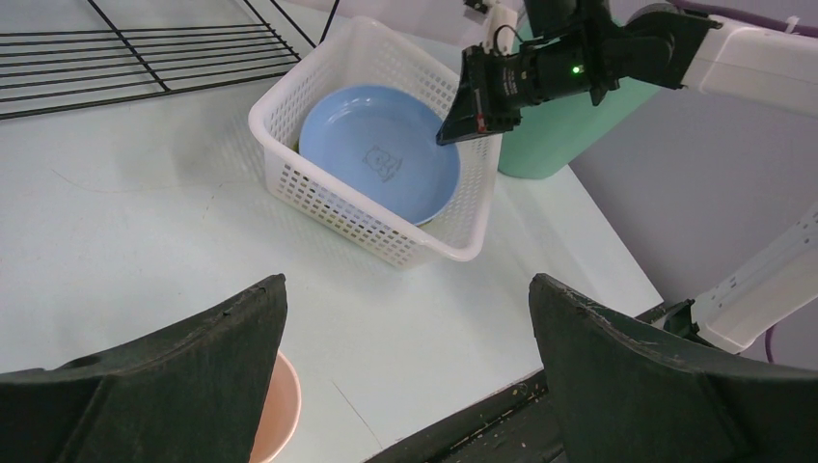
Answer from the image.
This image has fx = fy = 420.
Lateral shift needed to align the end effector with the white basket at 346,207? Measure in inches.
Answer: Left 2.5 inches
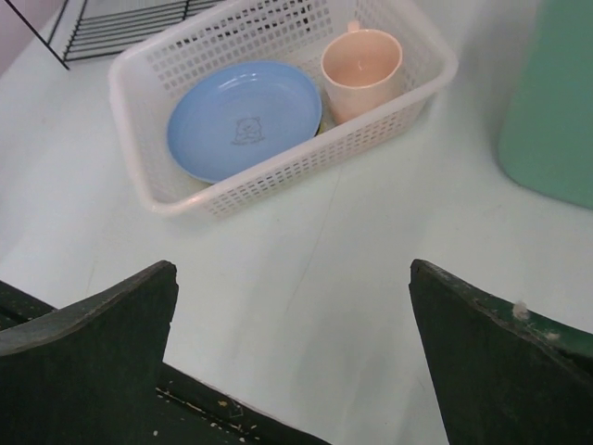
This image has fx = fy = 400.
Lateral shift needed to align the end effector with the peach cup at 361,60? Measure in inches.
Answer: Right 3.1 inches
